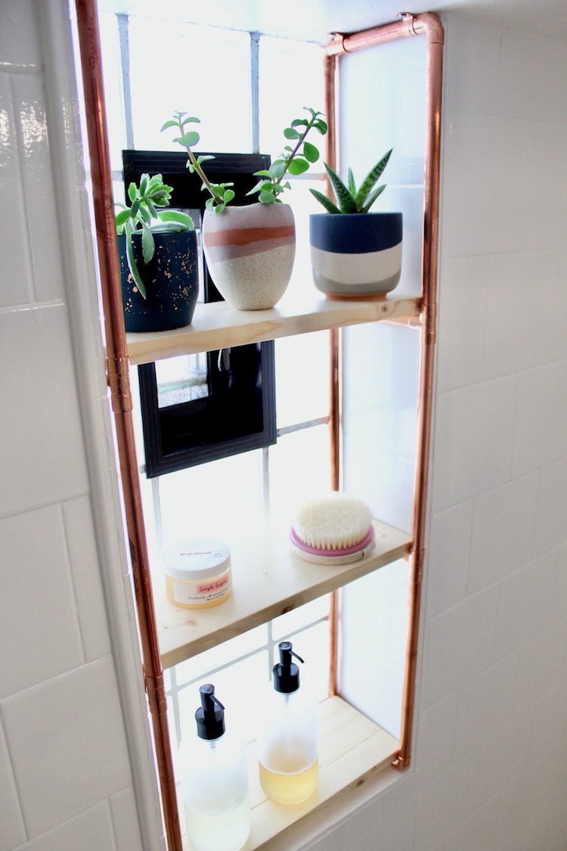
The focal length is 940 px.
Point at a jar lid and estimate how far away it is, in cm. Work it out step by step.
Pixel: (196, 559)
Edges: (165, 563), (230, 555)
Size in the image = √((230 − 165)² + (563 − 555)²) = 65 px
Actual size ≈ 7.3 cm
Depth = focal length × actual size ÷ size in the image = 940 × 7.3 ÷ 65 = 105.6 cm
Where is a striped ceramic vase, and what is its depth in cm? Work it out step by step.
Pixel: (250, 253)
Edges: (250, 204), (250, 310)
Size in the image = 310 − 204 = 106 px
Actual size ≈ 10.7 cm
Depth = focal length × actual size ÷ size in the image = 940 × 10.7 ÷ 106 = 94.9 cm
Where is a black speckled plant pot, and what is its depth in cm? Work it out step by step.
Pixel: (162, 283)
Edges: (148, 330), (175, 231)
Size in the image = √((175 − 148)² + (330 − 231)²) = 103 px
Actual size ≈ 9.7 cm
Depth = focal length × actual size ÷ size in the image = 940 × 9.7 ÷ 103 = 88.5 cm
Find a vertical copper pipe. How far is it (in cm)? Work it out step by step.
Pixel: (427, 309)
Edges: (407, 18), (407, 763)
Size in the image = 763 − 18 = 745 px
Actual size ≈ 84.1 cm
Depth = focal length × actual size ÷ size in the image = 940 × 84.1 ÷ 745 = 106.1 cm
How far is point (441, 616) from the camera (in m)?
1.254
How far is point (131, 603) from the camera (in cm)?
90.9
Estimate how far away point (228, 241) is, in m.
0.939
